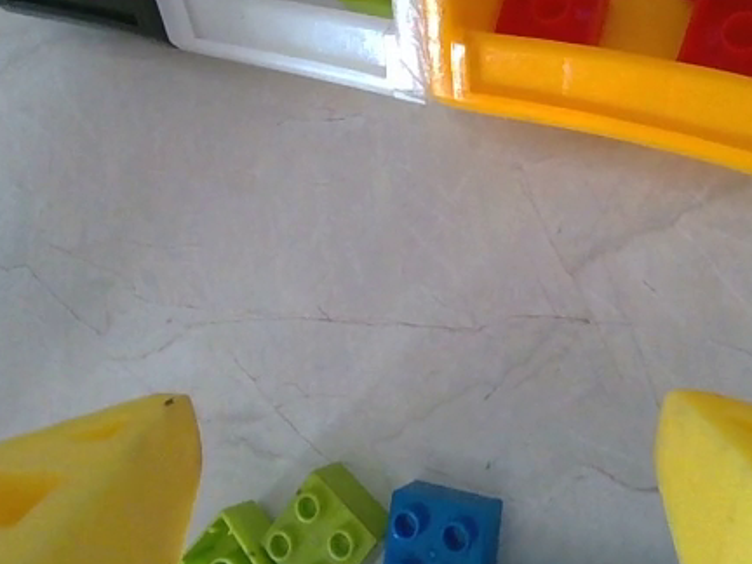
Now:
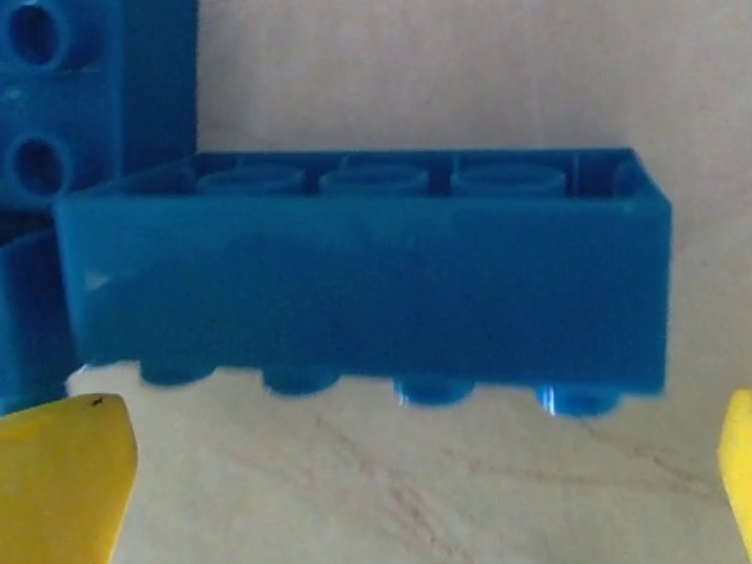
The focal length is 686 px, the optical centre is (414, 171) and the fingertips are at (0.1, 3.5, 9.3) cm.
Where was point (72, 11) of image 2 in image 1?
[468, 527]
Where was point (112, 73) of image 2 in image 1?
[477, 549]
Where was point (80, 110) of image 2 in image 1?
out of view
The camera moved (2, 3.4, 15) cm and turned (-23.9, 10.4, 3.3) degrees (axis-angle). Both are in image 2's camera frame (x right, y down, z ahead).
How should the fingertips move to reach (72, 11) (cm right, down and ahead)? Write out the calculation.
Same point in image 1: (468, 527)
Lens distortion: small
Without the rotation = (468, 527) rotated by (23.9, -10.4, -3.3) degrees = (353, 213)
Disparity in x = 353 − 72 = 281 px
Pixels from centre = 353 − 414 = -61 px
Depth = (focal length × move right − pixels from centre × move ahead) / disparity = (686 × 2 − (-61) × 15) / 281 = (1372 − (-915)) / 281 = 2287 / 281 = 8.1 cm
Right of the camera = (x − centre x) × depth / focal length = (72 − 414) × 8.1 / 686 = -4.0 cm
Down from the camera = (y − centre y) × depth / focal length = (11 − 171) × 8.1 / 686 = -1.9 cm
Offset = (right, down, depth) − fingertips = (-4.0, -1.9, 8.1) − (0.1, 3.5, 9.3) = (-4.1, -5.4, -1.2) cm
Would closing now pinch that exact spot? no
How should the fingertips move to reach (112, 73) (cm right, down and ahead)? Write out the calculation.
Same point in image 1: (477, 549)
Lens distortion: small
Without the rotation = (477, 549) rotated by (23.9, -10.4, -3.3) degrees = (362, 229)
Disparity in x = 362 − 112 = 250 px
Pixels from centre = 362 − 414 = -52 px
Depth = (focal length × move right − pixels from centre × move ahead) / disparity = (686 × 2 − (-52) × 15) / 250 = (1372 − (-780)) / 250 = 2152 / 250 = 8.6 cm
Right of the camera = (x − centre x) × depth / focal length = (112 − 414) × 8.6 / 686 = -3.8 cm
Down from the camera = (y − centre y) × depth / focal length = (73 − 171) × 8.6 / 686 = -1.2 cm
Offset = (right, down, depth) − fingertips = (-3.8, -1.2, 8.6) − (0.1, 3.5, 9.3) = (-3.9, -4.7, -0.7) cm
Would closing now pinch that exact spot? no
